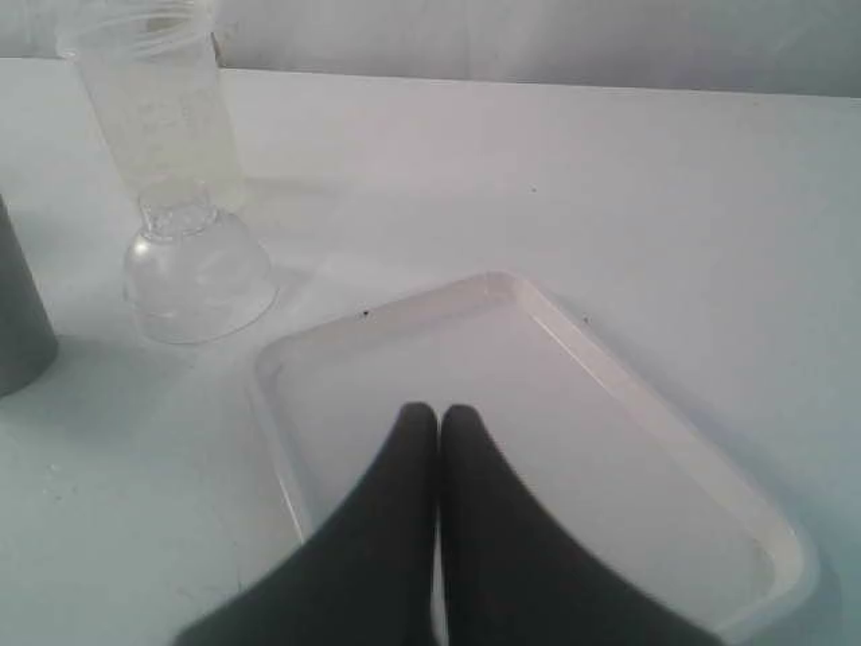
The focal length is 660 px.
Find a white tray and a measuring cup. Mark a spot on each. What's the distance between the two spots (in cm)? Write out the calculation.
White tray: at (635, 483), depth ≈ 29.8 cm
Measuring cup: at (141, 53), depth ≈ 42.7 cm
Offset in the image plane ≈ 36.4 cm
Depth offset = 42.7 − 29.8 = 12.9 cm
Straight-line distance = √(offset in the image plane² + depth offset²) = √(36.4² + 12.9²) = 38.6 cm
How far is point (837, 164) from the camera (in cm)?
53.6
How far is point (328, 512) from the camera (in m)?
0.296
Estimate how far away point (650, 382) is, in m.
0.349
